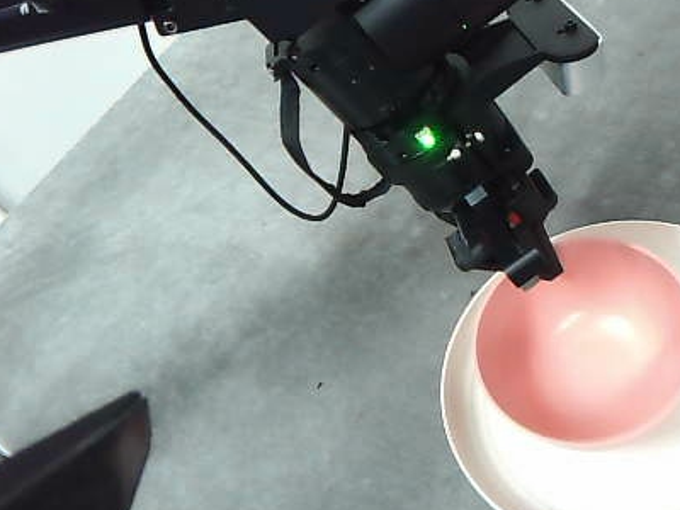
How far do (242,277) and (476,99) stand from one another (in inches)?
13.96

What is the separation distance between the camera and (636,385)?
41.9 cm

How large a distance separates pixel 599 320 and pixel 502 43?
8.18 inches

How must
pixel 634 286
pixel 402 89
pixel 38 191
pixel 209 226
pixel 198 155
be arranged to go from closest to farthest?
pixel 402 89 < pixel 634 286 < pixel 209 226 < pixel 198 155 < pixel 38 191

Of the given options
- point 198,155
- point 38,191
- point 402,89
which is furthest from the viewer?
point 38,191

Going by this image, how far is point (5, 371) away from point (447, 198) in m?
0.506

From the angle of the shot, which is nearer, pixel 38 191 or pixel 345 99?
pixel 345 99

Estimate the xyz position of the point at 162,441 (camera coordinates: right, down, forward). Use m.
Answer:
(-0.126, 0.134, 0.576)

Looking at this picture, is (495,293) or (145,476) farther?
(145,476)

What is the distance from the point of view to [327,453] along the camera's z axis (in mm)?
502

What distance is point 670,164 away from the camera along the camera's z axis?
0.504m

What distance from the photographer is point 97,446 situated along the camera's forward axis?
4.38 inches

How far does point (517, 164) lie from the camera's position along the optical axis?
35.3 centimetres

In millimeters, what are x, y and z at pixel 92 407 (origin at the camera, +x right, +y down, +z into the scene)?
(-191, 118, 632)

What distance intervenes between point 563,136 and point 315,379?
257mm

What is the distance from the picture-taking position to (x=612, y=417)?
0.405 metres

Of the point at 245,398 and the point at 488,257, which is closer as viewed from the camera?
the point at 488,257

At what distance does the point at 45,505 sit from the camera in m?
0.101

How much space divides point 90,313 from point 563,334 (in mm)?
428

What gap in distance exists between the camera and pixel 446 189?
1.146ft

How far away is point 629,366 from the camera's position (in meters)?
0.431

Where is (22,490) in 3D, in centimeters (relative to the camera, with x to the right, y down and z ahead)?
(-3.7, 2.8, 9.7)

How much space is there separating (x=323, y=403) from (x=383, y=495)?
0.272ft
